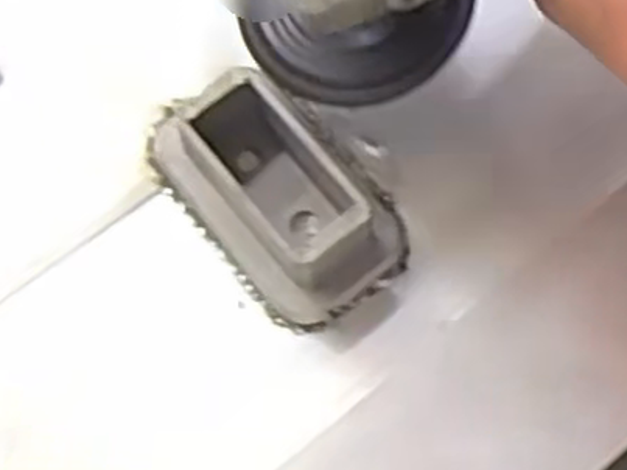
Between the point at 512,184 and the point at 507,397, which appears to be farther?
the point at 512,184

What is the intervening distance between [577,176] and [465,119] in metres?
0.054

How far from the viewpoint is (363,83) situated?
15.54 inches

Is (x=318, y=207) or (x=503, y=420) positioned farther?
(x=318, y=207)

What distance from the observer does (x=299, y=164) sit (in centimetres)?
41.2

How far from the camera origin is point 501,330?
378 mm

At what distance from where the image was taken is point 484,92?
42.6 cm

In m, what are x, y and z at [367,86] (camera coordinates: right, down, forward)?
(0.020, -0.055, 0.394)

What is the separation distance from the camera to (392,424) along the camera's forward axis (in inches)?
14.48

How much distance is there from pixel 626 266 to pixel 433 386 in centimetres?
8.1

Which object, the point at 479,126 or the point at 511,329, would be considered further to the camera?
the point at 479,126

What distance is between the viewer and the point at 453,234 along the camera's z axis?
15.77 inches

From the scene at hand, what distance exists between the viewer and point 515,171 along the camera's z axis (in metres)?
0.408

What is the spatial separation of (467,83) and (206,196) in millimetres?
115

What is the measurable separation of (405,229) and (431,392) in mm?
65

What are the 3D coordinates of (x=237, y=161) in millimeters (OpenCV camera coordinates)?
(-30, -29, 420)

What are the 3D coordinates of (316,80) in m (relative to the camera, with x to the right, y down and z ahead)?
(0.001, -0.058, 0.399)

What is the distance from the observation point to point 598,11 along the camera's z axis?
1.030 ft

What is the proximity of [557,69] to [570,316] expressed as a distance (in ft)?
0.327

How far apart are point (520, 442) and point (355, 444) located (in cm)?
5.6

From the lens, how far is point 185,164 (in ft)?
1.349
